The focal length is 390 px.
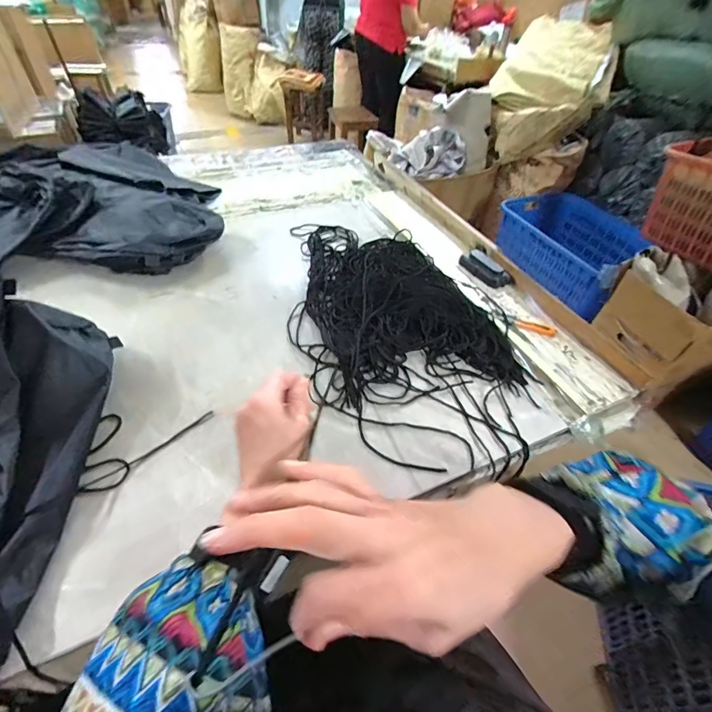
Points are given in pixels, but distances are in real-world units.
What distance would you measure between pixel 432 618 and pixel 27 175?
0.994 metres

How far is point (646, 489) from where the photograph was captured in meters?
0.268

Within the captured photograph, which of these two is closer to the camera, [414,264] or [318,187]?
[414,264]

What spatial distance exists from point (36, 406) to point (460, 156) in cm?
181.6

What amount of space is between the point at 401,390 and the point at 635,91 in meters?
1.851

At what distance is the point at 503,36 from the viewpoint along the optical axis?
6.751 feet

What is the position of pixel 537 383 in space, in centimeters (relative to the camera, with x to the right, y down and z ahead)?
(27.7, 4.2, 59.4)

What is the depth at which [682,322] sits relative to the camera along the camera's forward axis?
1.105 m

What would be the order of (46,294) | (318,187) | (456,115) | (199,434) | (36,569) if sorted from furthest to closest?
(456,115) → (318,187) → (46,294) → (199,434) → (36,569)

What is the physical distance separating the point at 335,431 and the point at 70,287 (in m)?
0.565

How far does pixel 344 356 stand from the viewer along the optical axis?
58.8 cm

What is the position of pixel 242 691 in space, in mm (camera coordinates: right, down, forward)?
(-67, 199, 231)

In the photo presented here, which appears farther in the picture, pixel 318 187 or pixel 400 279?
pixel 318 187

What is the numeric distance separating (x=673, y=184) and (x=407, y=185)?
0.857m

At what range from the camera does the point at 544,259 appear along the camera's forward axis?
1.604 meters

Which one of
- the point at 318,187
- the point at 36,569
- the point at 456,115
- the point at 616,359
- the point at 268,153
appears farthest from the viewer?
the point at 456,115

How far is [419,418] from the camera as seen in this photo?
545mm

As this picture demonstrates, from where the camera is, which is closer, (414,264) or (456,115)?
(414,264)

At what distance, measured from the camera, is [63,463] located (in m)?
0.448

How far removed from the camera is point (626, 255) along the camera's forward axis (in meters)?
1.603

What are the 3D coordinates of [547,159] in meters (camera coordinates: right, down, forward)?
(0.835, -0.854, 1.694)

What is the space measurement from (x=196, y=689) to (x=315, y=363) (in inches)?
16.68

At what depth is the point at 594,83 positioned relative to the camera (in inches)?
62.01
